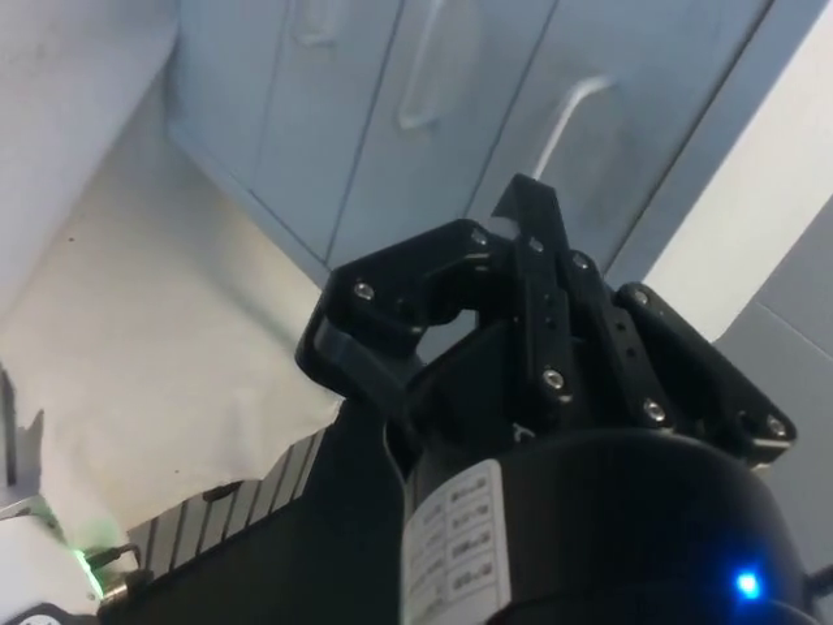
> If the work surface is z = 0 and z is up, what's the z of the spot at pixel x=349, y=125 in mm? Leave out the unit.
158
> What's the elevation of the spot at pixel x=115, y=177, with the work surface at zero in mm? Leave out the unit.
0
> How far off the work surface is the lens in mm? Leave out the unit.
414
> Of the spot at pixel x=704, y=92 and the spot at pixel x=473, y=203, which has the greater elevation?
spot at pixel x=704, y=92
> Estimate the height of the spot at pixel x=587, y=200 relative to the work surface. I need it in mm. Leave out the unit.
298
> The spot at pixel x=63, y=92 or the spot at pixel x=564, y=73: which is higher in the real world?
spot at pixel x=564, y=73
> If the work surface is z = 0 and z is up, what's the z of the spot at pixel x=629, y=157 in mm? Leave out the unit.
304
